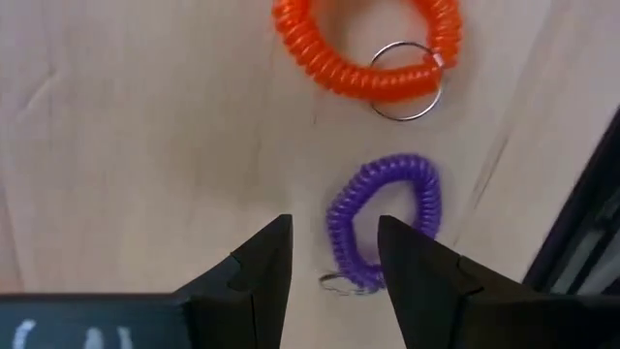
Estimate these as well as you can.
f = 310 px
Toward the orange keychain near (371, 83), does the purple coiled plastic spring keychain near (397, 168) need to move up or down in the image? up
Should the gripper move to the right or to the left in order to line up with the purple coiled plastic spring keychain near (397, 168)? right
